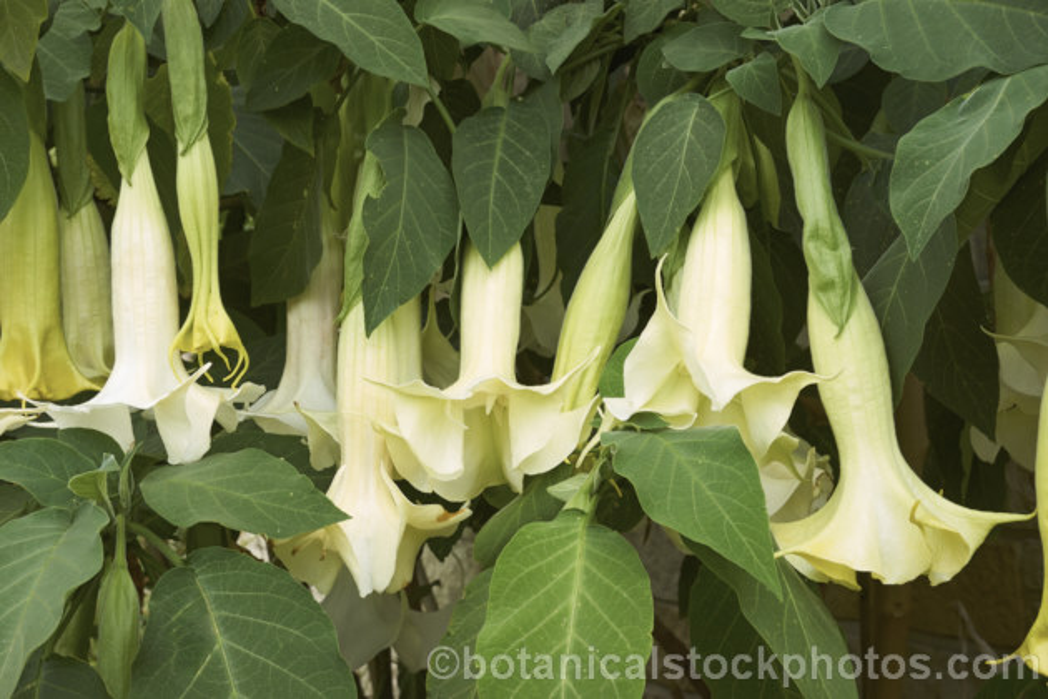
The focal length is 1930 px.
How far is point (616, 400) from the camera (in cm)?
104.4
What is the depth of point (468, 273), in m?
1.138
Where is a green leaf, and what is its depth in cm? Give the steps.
Position in the image: (406, 220)
Edge pixels: (376, 327), (418, 130)
Apparent size = √((418 - 376)² + (327 - 130)²) = 201 px
True size ≈ 11.6 cm
Depth = focal length · true size / apparent size = 1930 · 11.6 / 201 = 111.4 cm
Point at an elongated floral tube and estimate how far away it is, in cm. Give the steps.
Position in the image: (875, 475)
Edge pixels: (812, 295), (902, 581)
Apparent size = √((902 - 812)² + (581 - 295)²) = 300 px
True size ≈ 16.0 cm
Depth = focal length · true size / apparent size = 1930 · 16.0 / 300 = 102.9 cm
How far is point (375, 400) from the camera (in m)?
1.133
